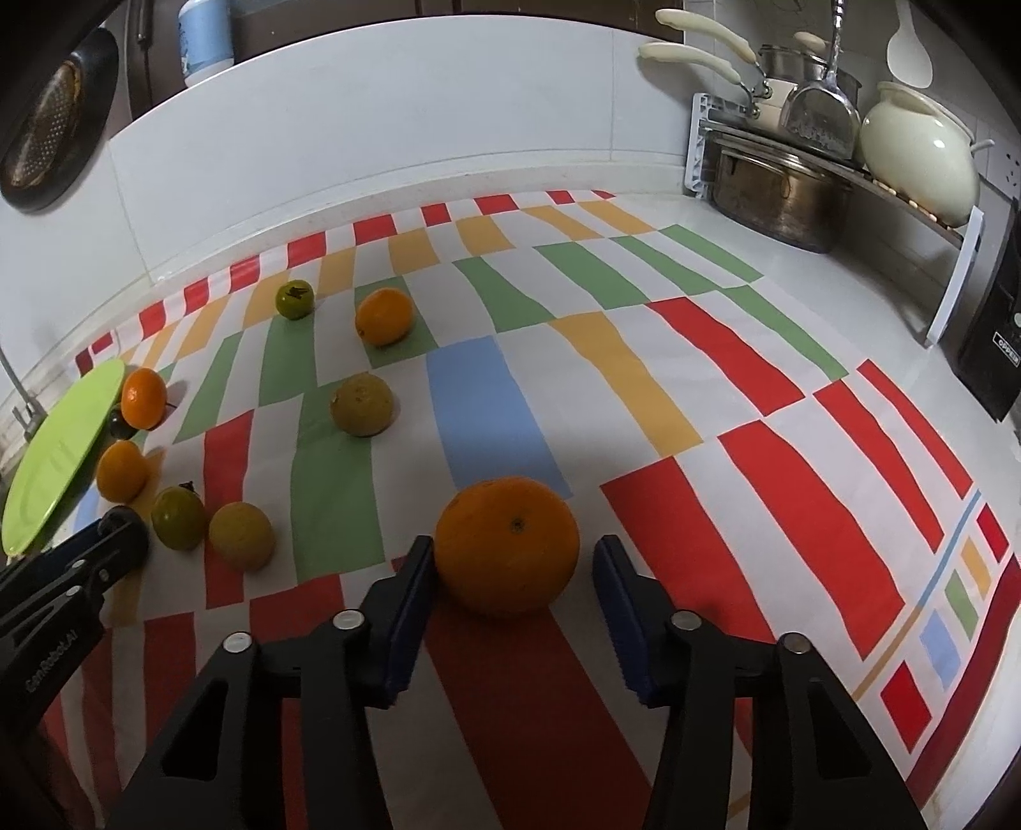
In this image, the depth of the steel pot at (776,192) is roughly 12.6 inches.
The large orange at (508,544) appears at a camera distance of 3.9 inches.
The large orange at (508,544) is roughly 1.6 inches across.
